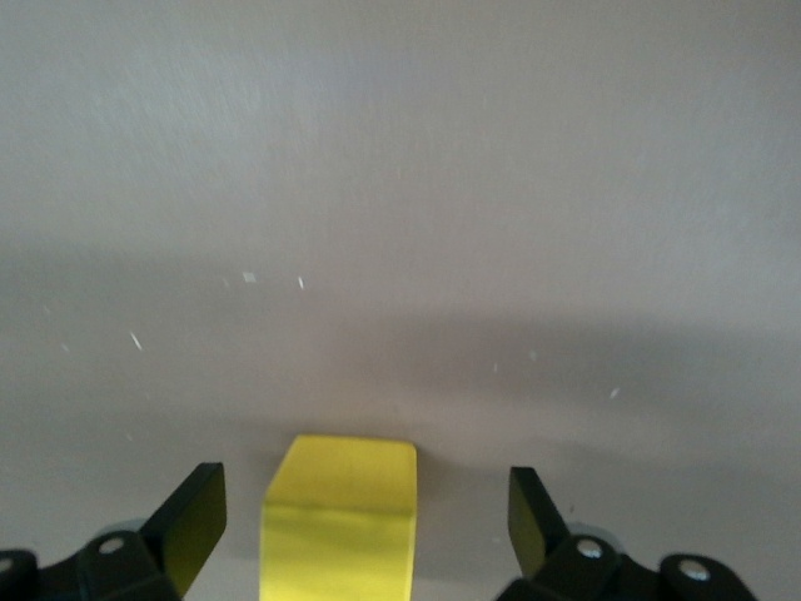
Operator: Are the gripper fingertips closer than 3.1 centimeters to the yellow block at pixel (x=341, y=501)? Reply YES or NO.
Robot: YES
